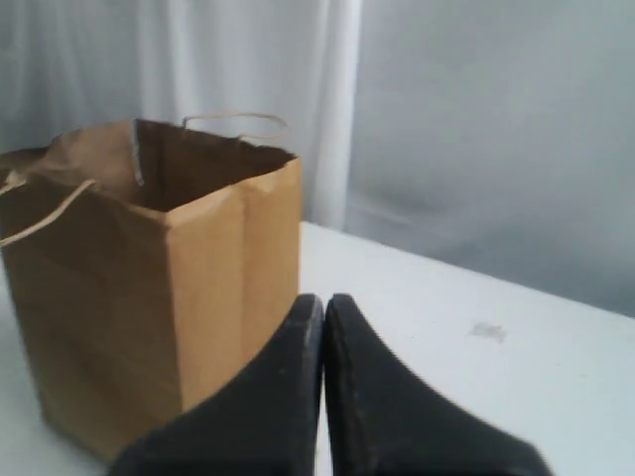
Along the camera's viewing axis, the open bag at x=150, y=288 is 0.319 meters out.
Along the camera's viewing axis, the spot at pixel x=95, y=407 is 0.421 meters out.
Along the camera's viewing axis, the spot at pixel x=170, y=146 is 0.480 meters out.
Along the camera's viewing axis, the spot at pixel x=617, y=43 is 0.647 meters out.
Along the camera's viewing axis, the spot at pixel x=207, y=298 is 0.338 meters out.
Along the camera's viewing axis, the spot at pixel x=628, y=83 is 0.657 meters out.
